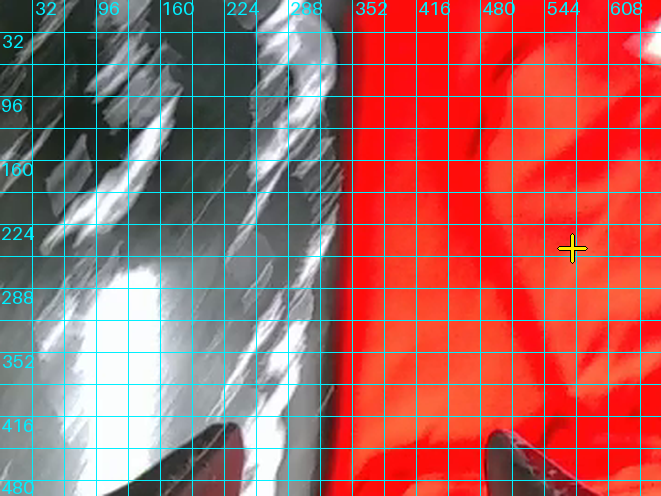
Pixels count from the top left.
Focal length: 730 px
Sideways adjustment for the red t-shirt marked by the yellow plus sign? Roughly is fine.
Right: 83mm.

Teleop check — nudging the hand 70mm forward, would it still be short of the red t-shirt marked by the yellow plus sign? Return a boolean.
True

